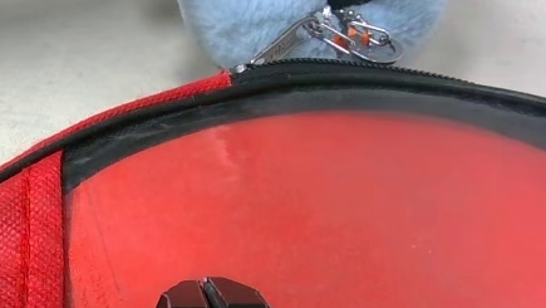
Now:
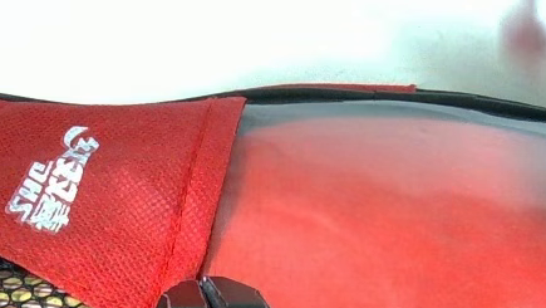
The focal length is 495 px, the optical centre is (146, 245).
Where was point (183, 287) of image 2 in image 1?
on the gripper
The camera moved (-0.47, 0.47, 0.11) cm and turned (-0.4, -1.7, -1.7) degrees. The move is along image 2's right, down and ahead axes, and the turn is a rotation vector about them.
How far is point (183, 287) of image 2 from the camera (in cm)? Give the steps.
Match in image 1: it moves with the camera, so can't triangulate
Estimated depth ≈ 9.6 cm
